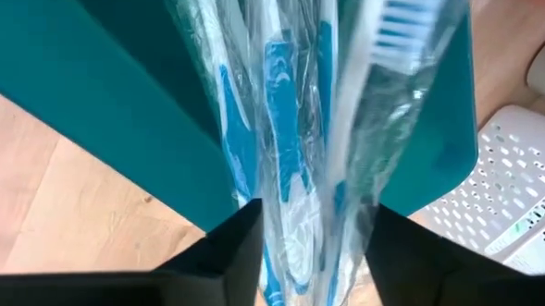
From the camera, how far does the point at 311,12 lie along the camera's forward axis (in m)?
0.090

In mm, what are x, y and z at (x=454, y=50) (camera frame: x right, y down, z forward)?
(74, -42, 119)

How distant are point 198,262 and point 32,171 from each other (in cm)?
16.0

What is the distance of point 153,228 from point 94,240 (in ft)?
0.131

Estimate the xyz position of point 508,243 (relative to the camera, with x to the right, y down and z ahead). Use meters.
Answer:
(0.150, 0.058, 0.183)

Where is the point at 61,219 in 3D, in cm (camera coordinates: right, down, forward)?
(-13.7, 4.3, 19.6)

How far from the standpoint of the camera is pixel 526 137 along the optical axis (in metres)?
0.201

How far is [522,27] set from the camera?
0.634 feet

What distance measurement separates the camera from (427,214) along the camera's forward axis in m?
0.242

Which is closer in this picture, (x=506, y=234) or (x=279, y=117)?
(x=279, y=117)

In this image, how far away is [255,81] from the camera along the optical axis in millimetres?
95

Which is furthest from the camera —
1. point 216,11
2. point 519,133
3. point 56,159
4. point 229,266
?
point 519,133

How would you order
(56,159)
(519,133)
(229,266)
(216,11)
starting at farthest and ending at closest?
1. (519,133)
2. (56,159)
3. (216,11)
4. (229,266)

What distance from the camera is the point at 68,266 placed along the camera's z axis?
22.7cm

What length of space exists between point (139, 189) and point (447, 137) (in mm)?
188

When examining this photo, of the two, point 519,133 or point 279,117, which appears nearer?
point 279,117

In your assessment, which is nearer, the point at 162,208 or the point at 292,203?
the point at 292,203

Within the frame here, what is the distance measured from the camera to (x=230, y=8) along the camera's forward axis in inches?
3.55

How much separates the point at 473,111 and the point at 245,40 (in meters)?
0.119

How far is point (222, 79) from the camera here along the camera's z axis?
0.098 metres

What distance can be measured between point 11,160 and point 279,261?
0.511ft

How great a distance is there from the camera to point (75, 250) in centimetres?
21.8

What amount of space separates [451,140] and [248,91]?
11.8 centimetres
